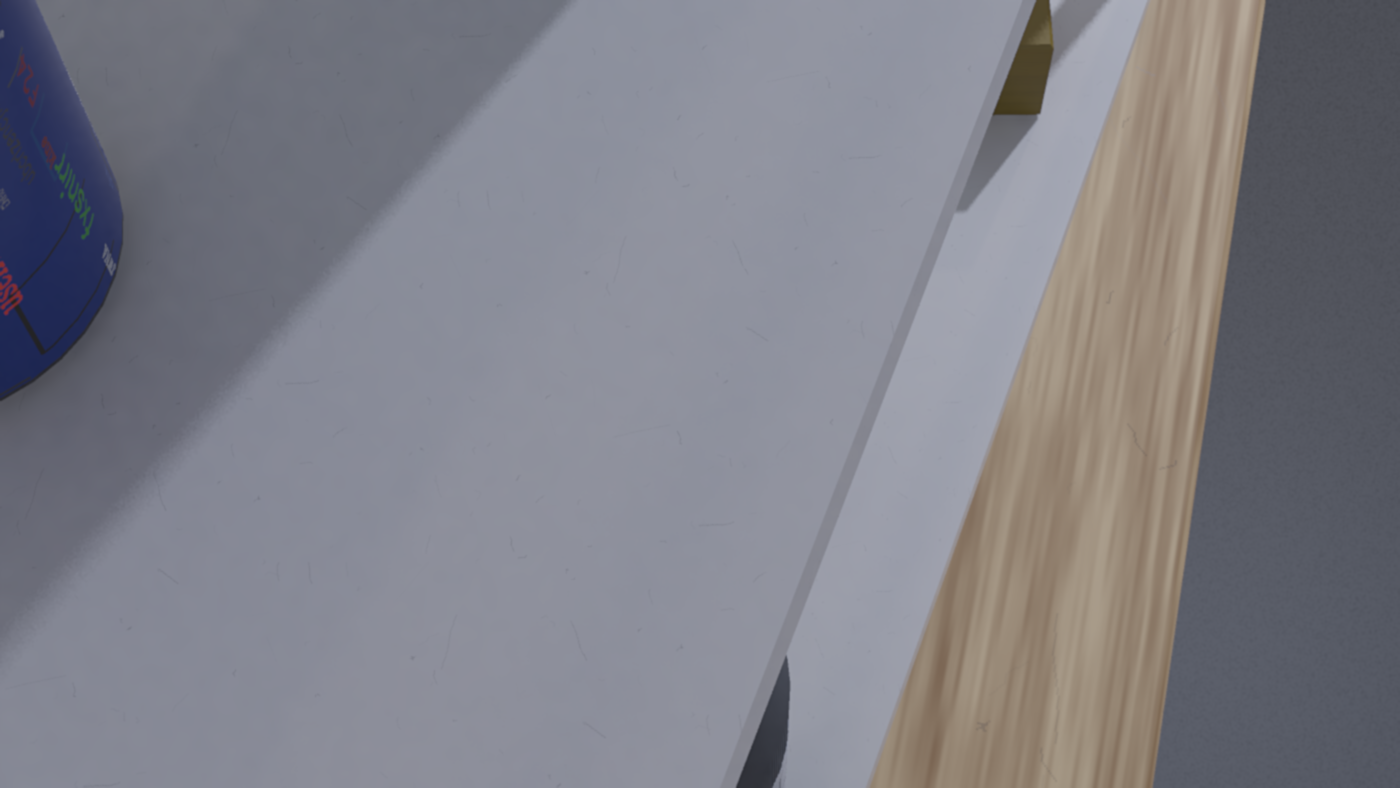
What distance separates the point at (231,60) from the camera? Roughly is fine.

Approx. 0.34 m.

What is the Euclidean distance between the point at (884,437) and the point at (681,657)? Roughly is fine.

Approx. 0.35 m.

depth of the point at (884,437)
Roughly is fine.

Approx. 0.65 m.

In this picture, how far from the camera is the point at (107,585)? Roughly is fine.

Approx. 0.31 m.

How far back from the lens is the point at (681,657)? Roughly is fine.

Approx. 0.30 m.

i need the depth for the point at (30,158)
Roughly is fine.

Approx. 0.29 m.

